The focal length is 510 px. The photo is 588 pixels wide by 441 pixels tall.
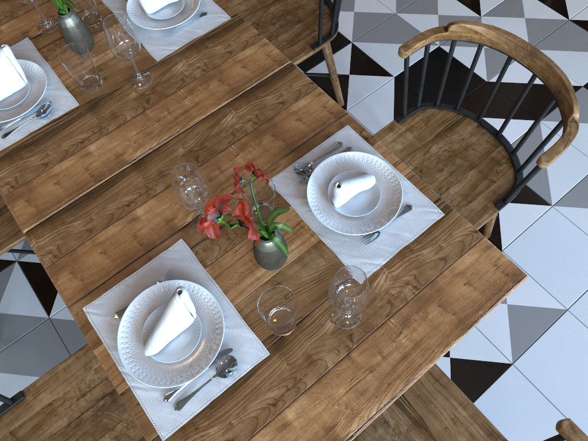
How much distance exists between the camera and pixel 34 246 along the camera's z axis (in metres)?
1.24

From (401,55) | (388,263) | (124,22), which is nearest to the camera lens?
(388,263)

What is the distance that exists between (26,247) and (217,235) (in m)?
1.50

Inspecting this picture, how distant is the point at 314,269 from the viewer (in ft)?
3.84

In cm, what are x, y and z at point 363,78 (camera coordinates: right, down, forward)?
(33, -57, 242)

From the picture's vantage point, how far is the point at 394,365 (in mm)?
1062

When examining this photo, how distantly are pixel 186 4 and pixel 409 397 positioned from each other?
1.32 meters

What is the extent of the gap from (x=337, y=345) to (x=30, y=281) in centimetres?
147

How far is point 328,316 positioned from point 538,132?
1584 millimetres

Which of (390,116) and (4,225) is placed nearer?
(4,225)

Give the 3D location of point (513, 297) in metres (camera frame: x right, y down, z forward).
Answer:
(0.81, 0.36, 1.89)

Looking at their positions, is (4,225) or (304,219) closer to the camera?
(304,219)

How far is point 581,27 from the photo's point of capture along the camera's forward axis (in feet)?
8.23

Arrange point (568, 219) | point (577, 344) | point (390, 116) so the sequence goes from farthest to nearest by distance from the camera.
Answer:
1. point (390, 116)
2. point (568, 219)
3. point (577, 344)

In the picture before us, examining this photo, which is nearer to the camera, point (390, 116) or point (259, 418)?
point (259, 418)

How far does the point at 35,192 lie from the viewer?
51.5 inches

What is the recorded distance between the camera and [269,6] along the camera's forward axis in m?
2.01

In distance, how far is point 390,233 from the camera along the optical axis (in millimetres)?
1205

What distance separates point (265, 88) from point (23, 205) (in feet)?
2.31

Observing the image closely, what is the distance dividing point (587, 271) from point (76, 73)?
1882mm

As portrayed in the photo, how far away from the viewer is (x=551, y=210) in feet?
6.72

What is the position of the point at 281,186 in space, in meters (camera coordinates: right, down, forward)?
(-0.03, -0.03, 1.28)

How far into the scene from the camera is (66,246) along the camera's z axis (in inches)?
48.5
